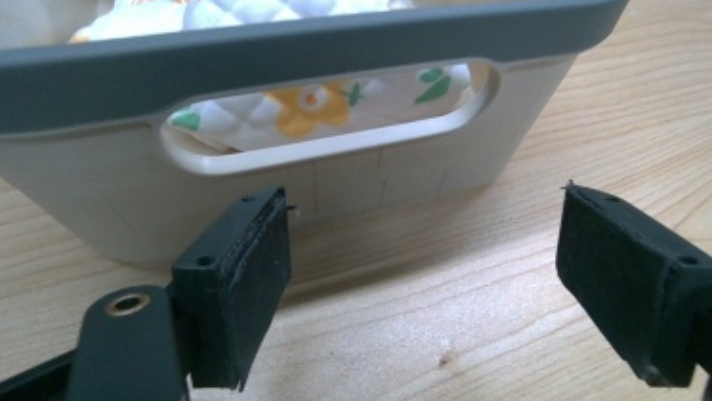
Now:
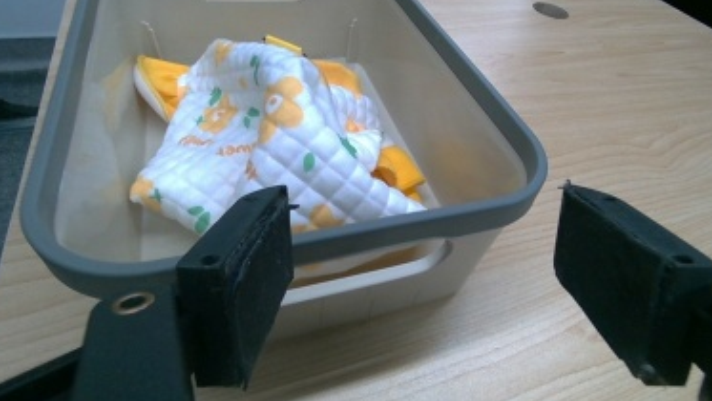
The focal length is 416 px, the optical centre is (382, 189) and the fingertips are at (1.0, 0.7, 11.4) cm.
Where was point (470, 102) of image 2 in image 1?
out of view
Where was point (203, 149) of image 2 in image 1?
[157, 2]
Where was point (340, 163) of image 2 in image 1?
out of view
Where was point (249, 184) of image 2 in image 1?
[199, 6]
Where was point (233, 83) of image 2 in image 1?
out of view
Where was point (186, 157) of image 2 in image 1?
[134, 11]
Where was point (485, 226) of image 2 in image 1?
[551, 47]
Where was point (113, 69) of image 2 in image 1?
out of view
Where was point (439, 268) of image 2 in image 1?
[477, 127]
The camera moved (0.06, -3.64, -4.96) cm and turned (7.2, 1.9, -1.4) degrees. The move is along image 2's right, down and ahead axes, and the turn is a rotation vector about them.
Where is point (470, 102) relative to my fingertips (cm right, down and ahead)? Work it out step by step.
In image 1: out of view, so can't triangulate
Depth by eye ~ 22.6 cm
Right of the camera = (x - centre x) * depth / focal length = (470 - 382) * 22.6 / 416 = 4.8 cm
Down from the camera = (y - centre y) * depth / focal length = (102 - 189) * 22.6 / 416 = -4.7 cm
Offset = (right, down, depth) - fingertips = (4.8, -4.7, 22.6) - (1.0, 0.7, 11.4) = (3.8, -5.4, 11.2) cm
Between the fingers? no
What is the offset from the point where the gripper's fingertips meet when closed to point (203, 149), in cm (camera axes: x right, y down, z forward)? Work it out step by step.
In image 1: (157, 2)
Lens distortion: small
Corrected for the turn = (157, 2) rotated by (-7.2, -1.9, 1.4) degrees = (154, 54)
Shift in y = 54 - 149 = -95 px
Pixels from centre = 54 - 189 = -135 px
Depth = (focal length * move down - pixels from centre * move ahead) / shift = (416 * (-3.64) - (-135) * (-4.96)) / (-95) = (-1514.24 - 669.6) / (-95) = -2183.84 / (-95) = 23.0 cm
Right of the camera = (x - centre x) * depth / focal length = (203 - 382) * 23.0 / 416 = -9.9 cm
Down from the camera = (y - centre y) * depth / focal length = (149 - 189) * 23.0 / 416 = -2.2 cm
Offset = (right, down, depth) - fingertips = (-9.9, -2.2, 23.0) - (1.0, 0.7, 11.4) = (-10.9, -2.9, 11.6) cm
Between the fingers? no
